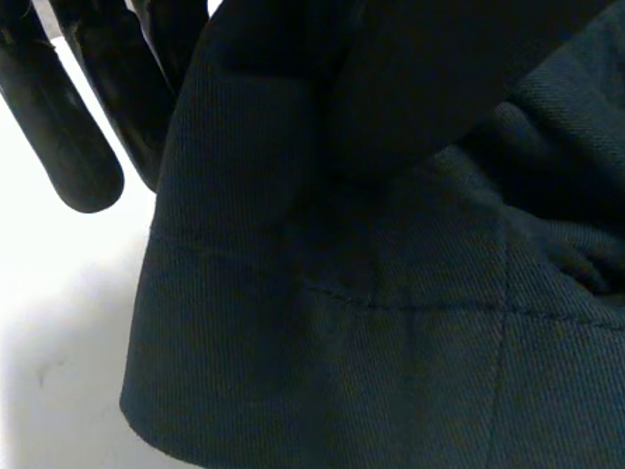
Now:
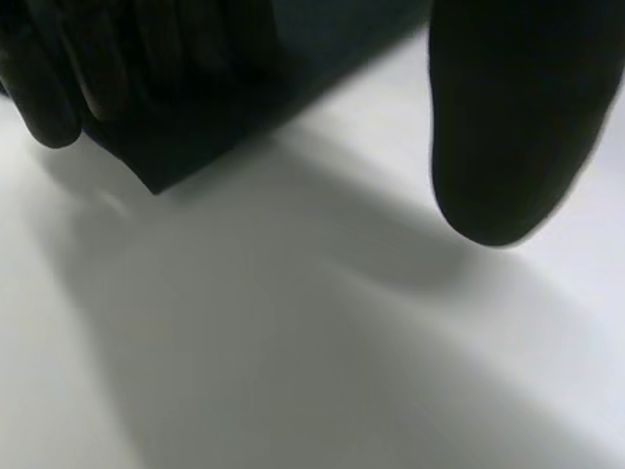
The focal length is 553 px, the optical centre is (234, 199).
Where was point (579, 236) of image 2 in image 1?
out of view
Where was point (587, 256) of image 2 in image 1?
out of view
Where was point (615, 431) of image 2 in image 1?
out of view
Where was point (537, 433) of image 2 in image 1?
out of view
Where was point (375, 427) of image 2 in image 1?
out of view
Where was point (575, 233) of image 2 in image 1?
out of view
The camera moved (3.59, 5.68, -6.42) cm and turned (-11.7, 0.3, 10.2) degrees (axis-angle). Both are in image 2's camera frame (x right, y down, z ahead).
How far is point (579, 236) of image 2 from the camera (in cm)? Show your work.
Match in image 1: out of view, so can't triangulate
Estimated depth ≈ 15.2 cm
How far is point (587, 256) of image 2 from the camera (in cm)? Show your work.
Match in image 1: out of view, so can't triangulate
Estimated depth ≈ 14.7 cm
